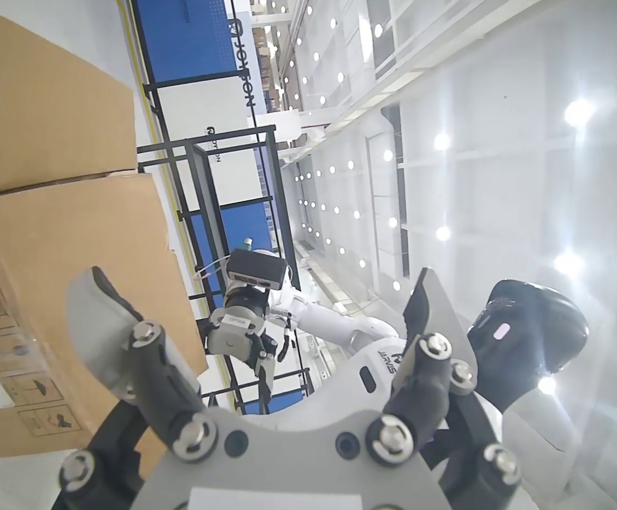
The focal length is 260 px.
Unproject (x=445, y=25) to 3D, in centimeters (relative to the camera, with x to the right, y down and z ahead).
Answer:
(191.4, -319.0, 358.0)

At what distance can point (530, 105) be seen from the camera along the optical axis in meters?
3.757

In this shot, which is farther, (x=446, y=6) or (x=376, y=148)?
(x=376, y=148)

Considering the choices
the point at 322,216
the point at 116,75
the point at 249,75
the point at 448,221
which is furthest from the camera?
the point at 322,216

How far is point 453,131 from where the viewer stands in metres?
4.441

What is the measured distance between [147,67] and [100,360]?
350.7cm

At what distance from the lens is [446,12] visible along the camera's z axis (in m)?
3.635

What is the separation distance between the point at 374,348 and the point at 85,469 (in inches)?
23.44

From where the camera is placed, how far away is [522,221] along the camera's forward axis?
426.1cm

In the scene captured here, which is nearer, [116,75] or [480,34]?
[116,75]

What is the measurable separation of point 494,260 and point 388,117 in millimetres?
3446

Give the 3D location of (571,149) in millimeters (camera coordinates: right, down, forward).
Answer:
(3600, -1440, 3521)

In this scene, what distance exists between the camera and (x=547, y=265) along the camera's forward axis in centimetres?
408.4

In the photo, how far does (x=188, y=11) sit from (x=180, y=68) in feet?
1.789

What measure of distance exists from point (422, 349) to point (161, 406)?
75 millimetres

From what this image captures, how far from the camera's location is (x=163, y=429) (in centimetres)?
6.0

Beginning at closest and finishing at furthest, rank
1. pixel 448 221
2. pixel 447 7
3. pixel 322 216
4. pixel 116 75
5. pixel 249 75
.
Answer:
pixel 116 75
pixel 249 75
pixel 447 7
pixel 448 221
pixel 322 216

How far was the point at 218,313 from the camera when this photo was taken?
34.2 centimetres

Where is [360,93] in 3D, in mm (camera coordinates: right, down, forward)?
(1046, -3247, 5292)

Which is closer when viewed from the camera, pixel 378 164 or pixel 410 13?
pixel 410 13

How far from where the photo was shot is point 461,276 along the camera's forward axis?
527.8 centimetres

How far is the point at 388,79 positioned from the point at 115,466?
18.281 ft

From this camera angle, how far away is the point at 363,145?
609.8 cm
